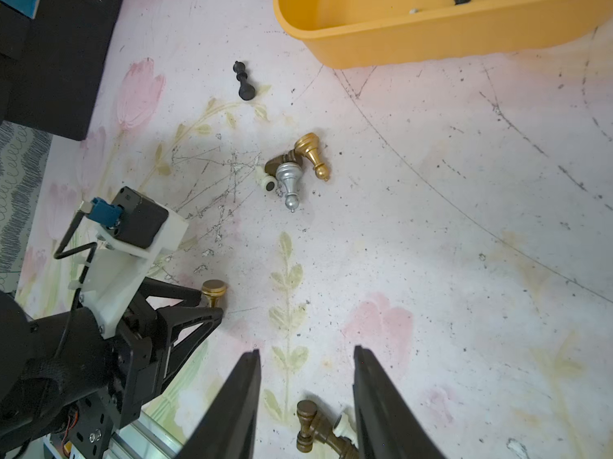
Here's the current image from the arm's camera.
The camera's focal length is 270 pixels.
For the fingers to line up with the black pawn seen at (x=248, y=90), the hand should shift 6.2 cm to the left.
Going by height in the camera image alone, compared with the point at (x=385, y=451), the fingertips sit higher.
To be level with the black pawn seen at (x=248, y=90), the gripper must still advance 25.8 cm.
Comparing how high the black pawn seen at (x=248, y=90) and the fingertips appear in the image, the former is higher.
